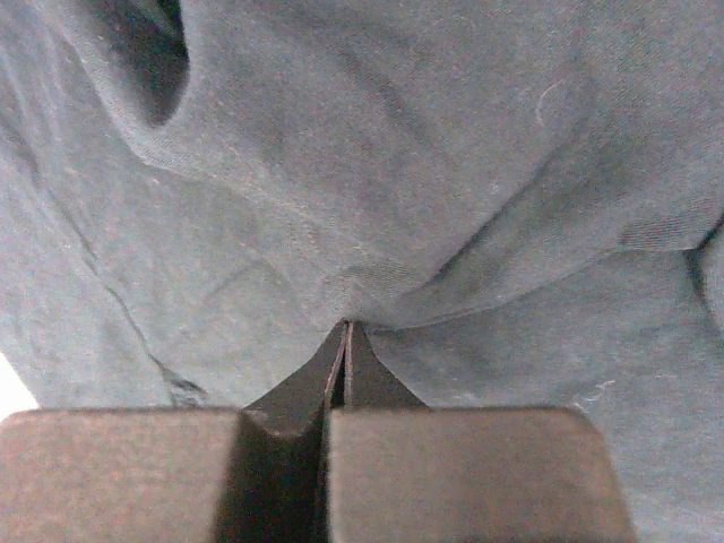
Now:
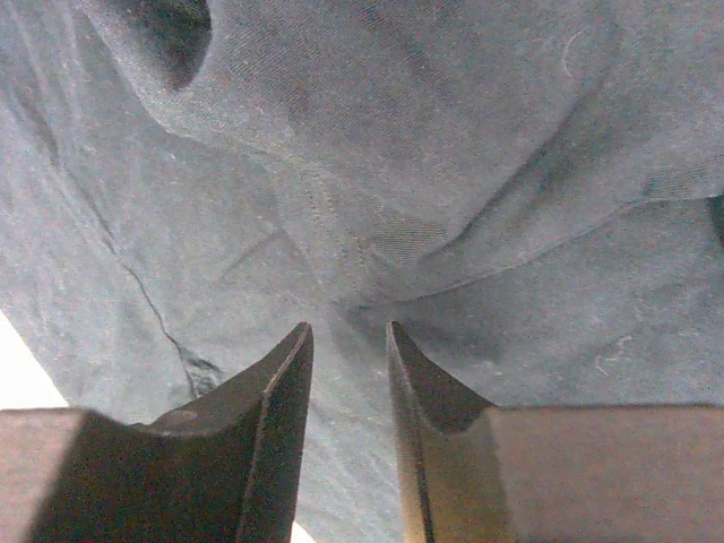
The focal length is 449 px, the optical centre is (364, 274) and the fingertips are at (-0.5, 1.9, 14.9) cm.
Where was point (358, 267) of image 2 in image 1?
[340, 297]
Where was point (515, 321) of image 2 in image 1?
[494, 357]
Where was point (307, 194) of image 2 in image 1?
[287, 225]
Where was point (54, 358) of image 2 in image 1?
[36, 375]
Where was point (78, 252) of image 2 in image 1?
[60, 272]
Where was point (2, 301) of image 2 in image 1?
out of view
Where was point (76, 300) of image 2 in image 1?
[58, 319]
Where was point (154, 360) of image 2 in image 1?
[137, 380]
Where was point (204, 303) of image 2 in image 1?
[187, 326]
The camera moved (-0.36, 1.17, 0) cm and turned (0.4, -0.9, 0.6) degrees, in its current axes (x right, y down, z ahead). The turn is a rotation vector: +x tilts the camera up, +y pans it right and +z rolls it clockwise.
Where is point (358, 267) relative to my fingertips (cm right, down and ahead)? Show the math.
In image 1: (340, 297)
Lens distortion: small
Without the rotation = (340, 297) rotated by (-0.4, 0.9, -0.6) degrees = (347, 300)
Shift in y = 300 - 267 = 33 px
Pixels from centre = 300 - 274 = 26 px
Depth = (focal length * move down - pixels from centre * move ahead) / shift = (449 * 1.17 - 26 * 0) / 33 = (525.33 - 0) / 33 = 525.33 / 33 = 15.9 cm
Right of the camera = (x - centre x) * depth / focal length = (358 - 364) * 15.9 / 449 = -0.2 cm
Down from the camera = (y - centre y) * depth / focal length = (267 - 274) * 15.9 / 449 = -0.2 cm
From the fingertips = (right, down, depth) - fingertips = (-0.2, -0.2, 15.9) - (-0.5, 1.9, 14.9) = (0.3, -2.1, 1.0) cm
Is that point where the fingertips would close? no
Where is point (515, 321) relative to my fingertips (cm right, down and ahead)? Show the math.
In image 1: (494, 357)
Lens distortion: small
Without the rotation = (494, 357) rotated by (-0.4, 0.9, -0.6) degrees = (503, 359)
Shift in y = 359 - 321 = 38 px
Pixels from centre = 359 - 274 = 85 px
Depth = (focal length * move down - pixels from centre * move ahead) / shift = (449 * 1.17 - 85 * 0) / 38 = (525.33 - 0) / 38 = 525.33 / 38 = 13.8 cm
Right of the camera = (x - centre x) * depth / focal length = (515 - 364) * 13.8 / 449 = 4.6 cm
Down from the camera = (y - centre y) * depth / focal length = (321 - 274) * 13.8 / 449 = 1.4 cm
From the fingertips = (right, down, depth) - fingertips = (4.6, 1.4, 13.8) - (-0.5, 1.9, 14.9) = (5.1, -0.5, -1.1) cm
Is that point where the fingertips would close? no
